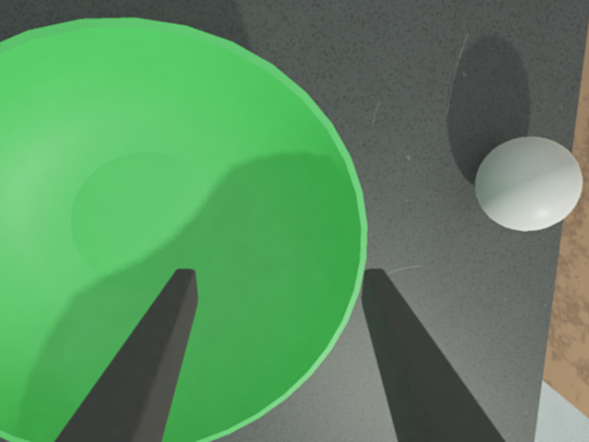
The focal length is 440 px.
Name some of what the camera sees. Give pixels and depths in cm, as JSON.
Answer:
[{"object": "ball", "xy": [528, 183], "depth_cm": 25.0}, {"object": "bowl", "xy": [102, 214], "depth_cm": 23.1}]

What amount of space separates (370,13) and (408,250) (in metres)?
0.150

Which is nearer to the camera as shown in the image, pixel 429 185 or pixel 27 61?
pixel 27 61

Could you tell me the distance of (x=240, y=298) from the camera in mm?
262

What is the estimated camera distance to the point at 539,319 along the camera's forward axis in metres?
0.365

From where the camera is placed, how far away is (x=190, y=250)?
0.830 ft

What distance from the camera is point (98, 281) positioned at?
243 mm

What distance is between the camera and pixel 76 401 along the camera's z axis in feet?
0.732

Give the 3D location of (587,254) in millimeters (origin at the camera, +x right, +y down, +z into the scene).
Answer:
(421, 48, 653)

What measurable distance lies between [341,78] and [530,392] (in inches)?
12.82

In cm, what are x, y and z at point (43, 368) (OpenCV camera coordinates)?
(-12.7, 7.5, 22.1)

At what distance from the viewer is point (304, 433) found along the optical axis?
334 millimetres

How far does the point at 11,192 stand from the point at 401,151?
214 mm

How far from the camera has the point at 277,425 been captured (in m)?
0.324

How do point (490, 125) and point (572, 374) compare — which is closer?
point (490, 125)

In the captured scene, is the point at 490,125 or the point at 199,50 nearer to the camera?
the point at 199,50

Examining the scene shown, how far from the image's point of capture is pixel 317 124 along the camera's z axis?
19.1 centimetres

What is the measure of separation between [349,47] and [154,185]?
0.426ft
